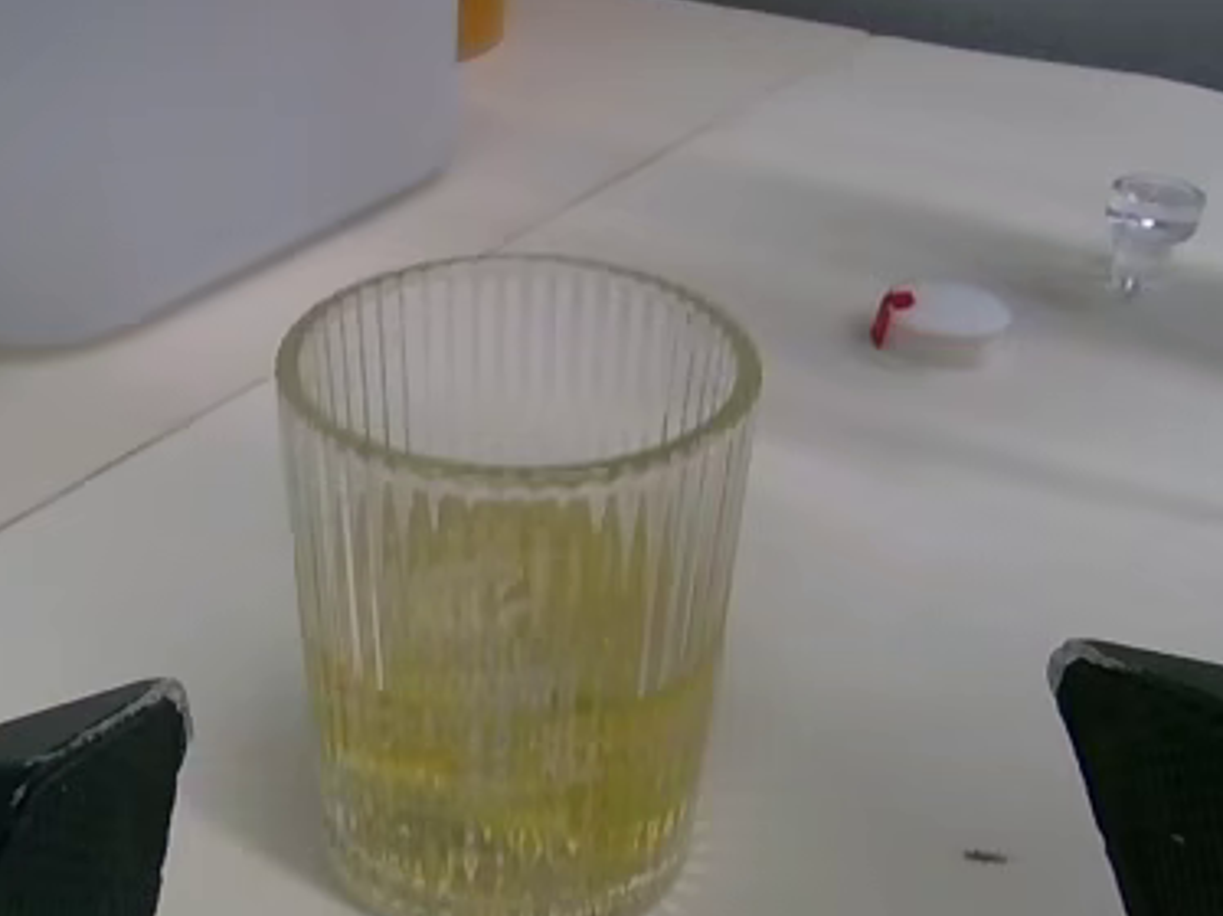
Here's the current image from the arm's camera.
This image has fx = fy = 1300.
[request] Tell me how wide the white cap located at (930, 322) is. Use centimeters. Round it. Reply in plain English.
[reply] The span of the white cap located at (930, 322) from edge to edge is 4 cm.
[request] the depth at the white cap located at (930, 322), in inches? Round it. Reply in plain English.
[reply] The white cap located at (930, 322) lies at roughly 15 in from the camera.
